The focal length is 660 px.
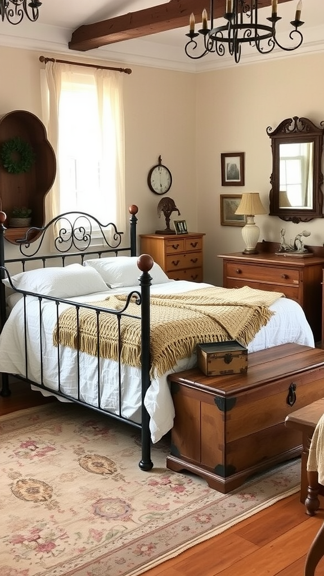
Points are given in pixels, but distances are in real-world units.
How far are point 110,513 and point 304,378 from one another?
1284 millimetres

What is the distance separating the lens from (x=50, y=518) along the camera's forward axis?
296 cm

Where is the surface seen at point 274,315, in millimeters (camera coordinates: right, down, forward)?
(694, 171, 4051)

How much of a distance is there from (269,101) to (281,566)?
4345 millimetres

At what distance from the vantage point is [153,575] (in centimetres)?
253

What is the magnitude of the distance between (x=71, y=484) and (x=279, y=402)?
1.14 m

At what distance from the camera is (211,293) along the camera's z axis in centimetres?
454

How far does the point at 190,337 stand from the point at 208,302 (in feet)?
1.99

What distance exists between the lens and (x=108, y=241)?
18.9ft

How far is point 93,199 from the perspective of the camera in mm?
5680

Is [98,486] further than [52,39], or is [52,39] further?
[52,39]

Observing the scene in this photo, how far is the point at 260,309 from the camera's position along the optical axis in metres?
3.97

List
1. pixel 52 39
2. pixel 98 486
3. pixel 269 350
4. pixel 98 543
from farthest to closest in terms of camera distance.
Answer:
pixel 52 39
pixel 269 350
pixel 98 486
pixel 98 543

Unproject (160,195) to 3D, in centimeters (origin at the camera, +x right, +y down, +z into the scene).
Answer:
(-2, -88, 625)

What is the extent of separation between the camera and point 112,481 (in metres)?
3.32

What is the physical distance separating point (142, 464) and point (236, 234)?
334 centimetres

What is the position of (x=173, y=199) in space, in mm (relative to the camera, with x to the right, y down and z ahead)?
(112, -857, 6410)

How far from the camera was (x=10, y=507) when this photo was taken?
3.06 meters

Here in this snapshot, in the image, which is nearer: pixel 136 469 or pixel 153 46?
pixel 136 469

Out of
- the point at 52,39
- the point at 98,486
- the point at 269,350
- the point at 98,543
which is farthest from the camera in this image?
the point at 52,39

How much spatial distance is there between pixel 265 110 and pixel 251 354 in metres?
2.92

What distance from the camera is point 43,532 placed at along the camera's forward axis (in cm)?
284

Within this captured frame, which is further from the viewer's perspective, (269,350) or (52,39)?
(52,39)
